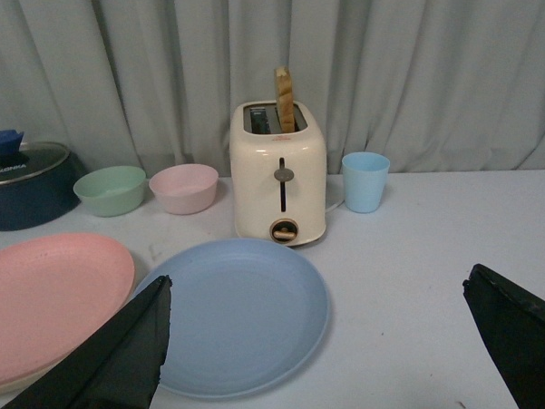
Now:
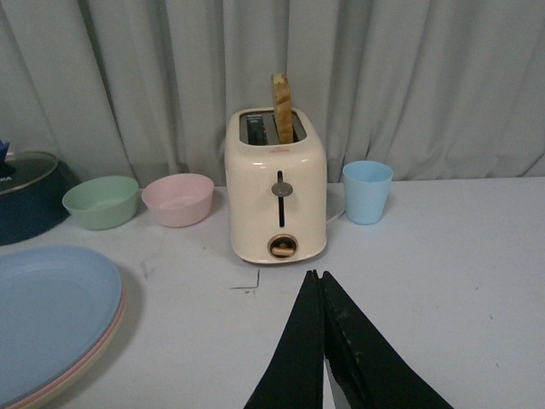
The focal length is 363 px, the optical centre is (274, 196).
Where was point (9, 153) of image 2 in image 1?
[23, 143]
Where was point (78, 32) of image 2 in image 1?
[90, 27]
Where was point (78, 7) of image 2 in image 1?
[91, 3]
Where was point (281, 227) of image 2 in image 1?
[283, 211]
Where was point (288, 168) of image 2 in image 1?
[290, 155]
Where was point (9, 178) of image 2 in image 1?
[23, 166]
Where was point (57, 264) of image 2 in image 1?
[70, 246]
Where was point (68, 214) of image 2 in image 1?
[79, 201]
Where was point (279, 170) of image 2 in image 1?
[281, 157]
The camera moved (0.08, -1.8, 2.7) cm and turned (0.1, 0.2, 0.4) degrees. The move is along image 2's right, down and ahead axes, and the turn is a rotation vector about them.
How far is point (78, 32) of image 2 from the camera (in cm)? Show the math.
Same point in image 1: (90, 27)
Lens distortion: small
Corrected for the turn = (90, 27) rotated by (-0.1, -0.2, -0.4) degrees = (87, 29)
Disparity in x = 87 - 78 = 9 px, too small to triangulate
Depth by eye ≈ 55.3 cm
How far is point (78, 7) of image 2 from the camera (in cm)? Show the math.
Same point in image 1: (91, 3)
Lens distortion: small
Corrected for the turn = (91, 3) rotated by (-0.1, -0.2, -0.4) degrees = (88, 5)
Disparity in x = 88 - 78 = 10 px
Pixels from centre = 88 - 274 = -186 px
Depth = (focal length · move right - pixels from centre · move ahead) / disparity = (363 · 0.08 - (-186) · 2.7) / 10 = (29.04 - (-502.2)) / 10 = 531.24 / 10 = 53.1 cm
